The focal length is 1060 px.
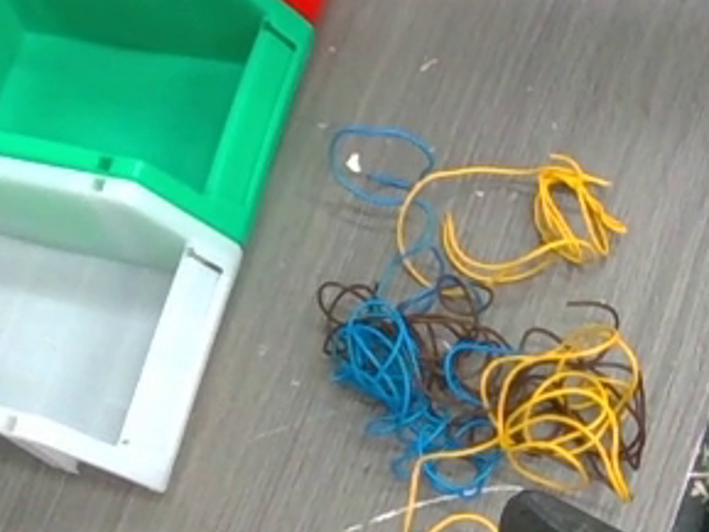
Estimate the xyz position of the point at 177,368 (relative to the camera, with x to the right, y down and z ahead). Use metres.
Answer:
(-0.079, 0.046, 0.464)

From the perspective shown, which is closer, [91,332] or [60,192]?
[60,192]

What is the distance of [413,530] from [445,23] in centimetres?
25.9

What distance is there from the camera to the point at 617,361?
0.49m

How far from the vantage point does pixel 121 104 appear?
563 millimetres

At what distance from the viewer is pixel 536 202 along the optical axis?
519 mm

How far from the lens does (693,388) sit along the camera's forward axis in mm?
481

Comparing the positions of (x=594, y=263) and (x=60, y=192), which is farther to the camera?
(x=594, y=263)

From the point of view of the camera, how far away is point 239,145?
500 mm

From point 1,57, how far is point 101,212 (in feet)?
0.49

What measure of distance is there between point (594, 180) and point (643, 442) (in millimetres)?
126

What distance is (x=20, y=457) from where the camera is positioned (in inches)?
19.35

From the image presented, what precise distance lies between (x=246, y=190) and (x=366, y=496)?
5.97 inches

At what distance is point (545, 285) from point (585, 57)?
0.398 feet

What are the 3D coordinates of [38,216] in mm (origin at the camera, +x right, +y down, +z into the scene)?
(-152, -24, 497)

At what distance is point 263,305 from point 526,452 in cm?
14.0

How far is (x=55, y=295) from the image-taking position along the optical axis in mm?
521

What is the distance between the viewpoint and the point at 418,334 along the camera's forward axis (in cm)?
49.3

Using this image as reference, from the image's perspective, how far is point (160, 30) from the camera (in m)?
0.55

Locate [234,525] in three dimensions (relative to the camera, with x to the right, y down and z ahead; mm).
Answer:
(-55, 118, 471)
